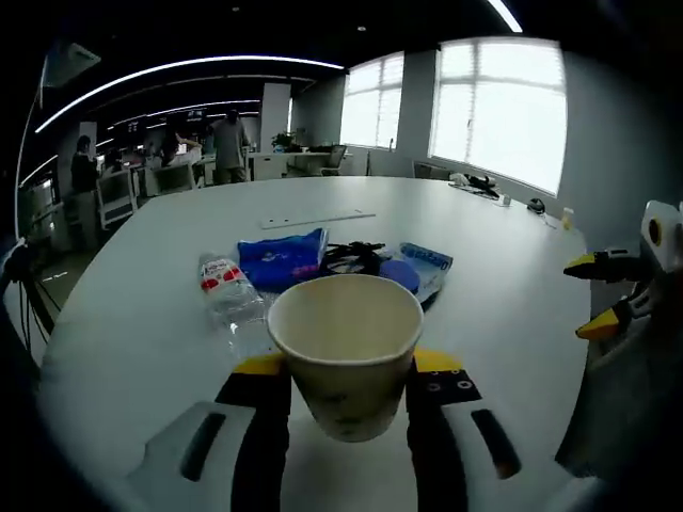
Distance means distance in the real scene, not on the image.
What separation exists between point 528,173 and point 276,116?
545.4 centimetres

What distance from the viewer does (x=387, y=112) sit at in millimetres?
3203

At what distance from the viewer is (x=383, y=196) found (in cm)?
78.1

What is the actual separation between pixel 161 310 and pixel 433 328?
0.33 metres

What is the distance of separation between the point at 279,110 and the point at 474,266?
19.660 ft

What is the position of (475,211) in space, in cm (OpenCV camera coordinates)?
(49.5, -16.6, 77.0)

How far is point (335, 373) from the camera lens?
2.63 inches

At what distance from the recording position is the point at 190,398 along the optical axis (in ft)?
0.41

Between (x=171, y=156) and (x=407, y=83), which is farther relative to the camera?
(x=407, y=83)

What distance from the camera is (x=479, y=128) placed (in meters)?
1.99

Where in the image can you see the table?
(128, 320)

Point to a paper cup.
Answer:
(346, 347)

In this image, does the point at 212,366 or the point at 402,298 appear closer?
the point at 402,298

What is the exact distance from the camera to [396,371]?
73mm

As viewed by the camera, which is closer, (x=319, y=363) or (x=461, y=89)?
(x=319, y=363)

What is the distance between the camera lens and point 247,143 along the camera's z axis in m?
2.29

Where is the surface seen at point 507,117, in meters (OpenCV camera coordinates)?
(1.717, -1.473, 1.637)

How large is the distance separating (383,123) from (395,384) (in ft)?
13.20

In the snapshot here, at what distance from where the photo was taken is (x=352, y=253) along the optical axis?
34.4cm
